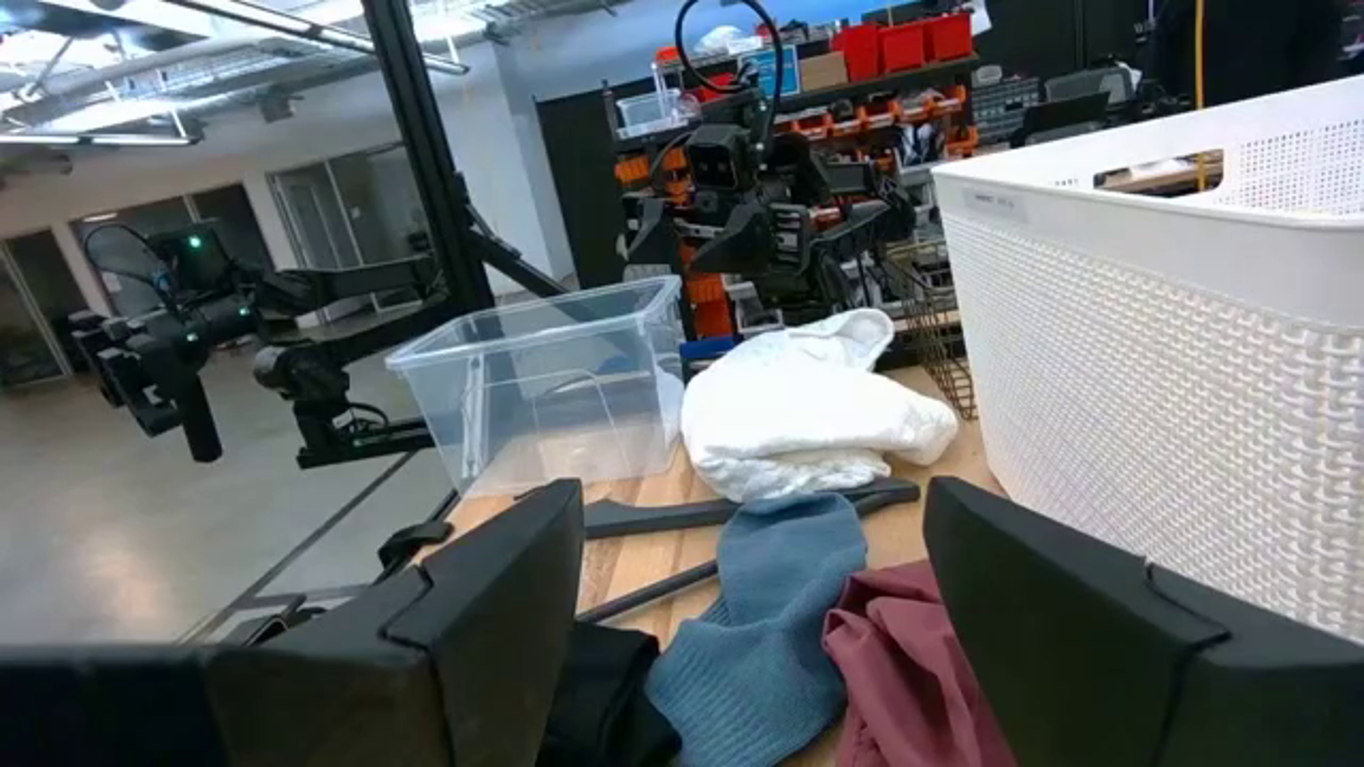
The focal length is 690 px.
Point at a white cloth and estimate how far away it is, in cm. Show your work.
Location: (793, 416)
Endpoints: (687, 443), (901, 385)
Apparent size = √((901 − 687)² + (443 − 385)²) = 222 px
Real size ≈ 17.6 cm
Depth = focal length × real size ÷ apparent size = 690 × 17.6 ÷ 222 = 54.7 cm
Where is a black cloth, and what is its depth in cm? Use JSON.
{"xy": [608, 727], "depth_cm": 31.0}
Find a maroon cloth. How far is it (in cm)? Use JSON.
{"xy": [921, 716], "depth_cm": 25.8}
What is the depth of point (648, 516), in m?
0.523
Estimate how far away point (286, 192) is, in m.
5.602
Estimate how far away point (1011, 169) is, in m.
0.460
